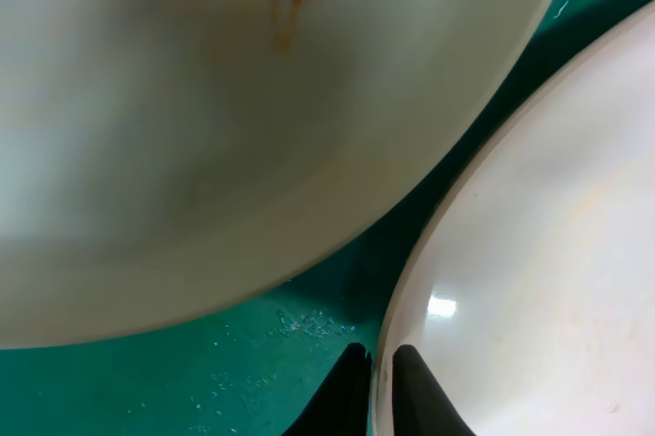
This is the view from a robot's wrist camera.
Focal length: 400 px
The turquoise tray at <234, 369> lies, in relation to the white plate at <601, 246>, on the left side of it in the image.
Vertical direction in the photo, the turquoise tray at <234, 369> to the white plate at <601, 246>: up.
